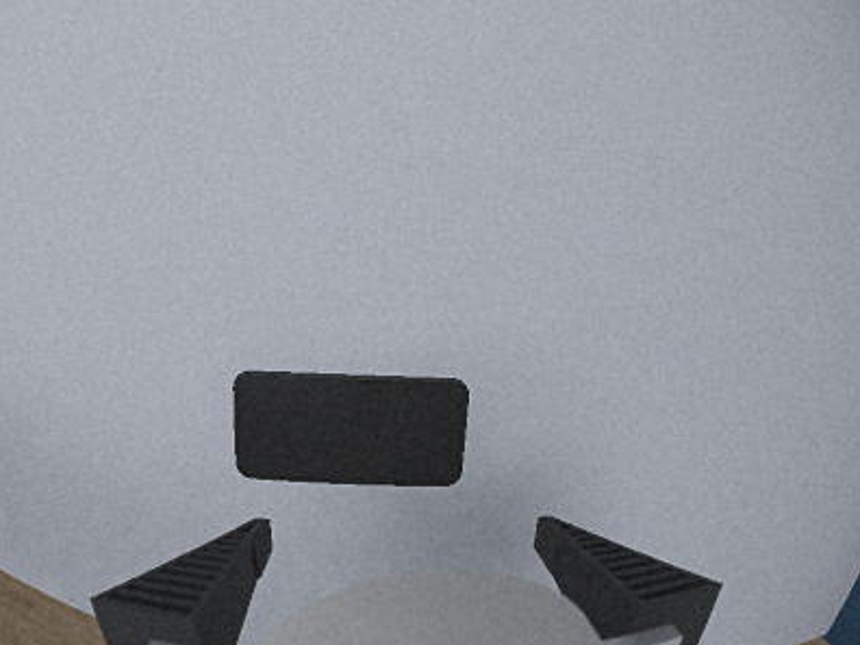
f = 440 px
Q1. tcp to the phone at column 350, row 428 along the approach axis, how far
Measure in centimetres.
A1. 14.9

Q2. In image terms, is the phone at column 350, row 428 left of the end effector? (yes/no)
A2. yes

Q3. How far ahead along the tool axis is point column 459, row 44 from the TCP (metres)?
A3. 0.157

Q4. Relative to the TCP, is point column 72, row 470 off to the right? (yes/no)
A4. no

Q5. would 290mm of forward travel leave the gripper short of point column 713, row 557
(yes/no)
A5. no

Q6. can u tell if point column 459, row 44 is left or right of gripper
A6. right

